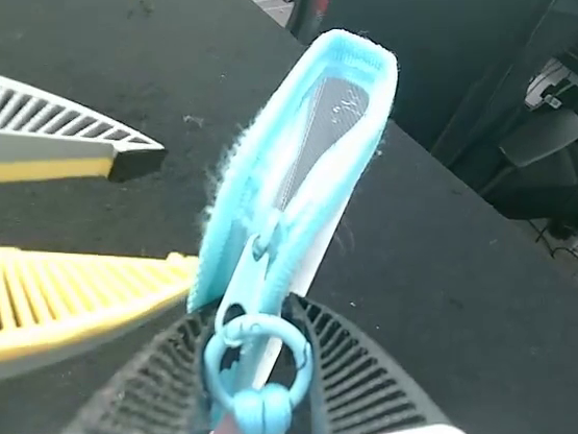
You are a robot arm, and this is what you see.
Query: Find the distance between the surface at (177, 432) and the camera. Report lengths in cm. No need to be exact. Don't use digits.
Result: eight centimetres
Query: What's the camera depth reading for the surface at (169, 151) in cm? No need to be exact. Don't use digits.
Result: thirty-nine centimetres
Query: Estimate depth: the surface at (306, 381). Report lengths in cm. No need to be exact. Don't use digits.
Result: eleven centimetres
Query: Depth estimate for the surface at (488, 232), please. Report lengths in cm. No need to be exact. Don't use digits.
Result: forty-three centimetres
